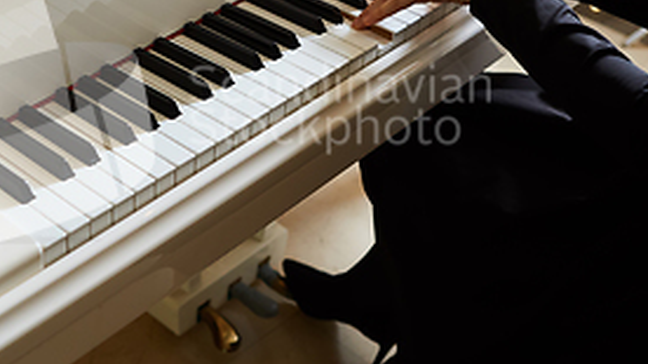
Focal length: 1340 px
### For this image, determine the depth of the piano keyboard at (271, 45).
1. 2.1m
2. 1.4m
2

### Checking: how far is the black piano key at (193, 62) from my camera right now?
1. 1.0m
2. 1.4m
2

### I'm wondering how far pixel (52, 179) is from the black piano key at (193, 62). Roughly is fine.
0.2m

